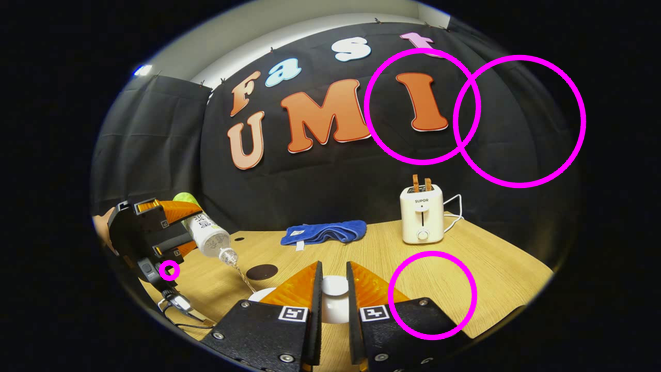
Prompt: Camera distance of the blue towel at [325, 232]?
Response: ~54.7 cm

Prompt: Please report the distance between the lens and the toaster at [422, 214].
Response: ~34.5 cm

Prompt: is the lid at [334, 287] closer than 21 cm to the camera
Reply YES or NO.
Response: YES

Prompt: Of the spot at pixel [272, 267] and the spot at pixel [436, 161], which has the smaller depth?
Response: The spot at pixel [272, 267]

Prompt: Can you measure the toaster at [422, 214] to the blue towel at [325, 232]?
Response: ~32.7 cm

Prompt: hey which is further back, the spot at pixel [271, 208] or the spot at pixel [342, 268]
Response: The spot at pixel [271, 208]

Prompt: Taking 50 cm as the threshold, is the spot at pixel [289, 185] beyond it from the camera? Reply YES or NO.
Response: YES

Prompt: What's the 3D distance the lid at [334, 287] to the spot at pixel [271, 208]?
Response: ~70.3 cm

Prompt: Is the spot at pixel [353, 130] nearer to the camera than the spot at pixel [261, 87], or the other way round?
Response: The spot at pixel [353, 130]

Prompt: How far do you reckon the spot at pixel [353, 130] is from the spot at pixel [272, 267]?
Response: ~58.2 cm

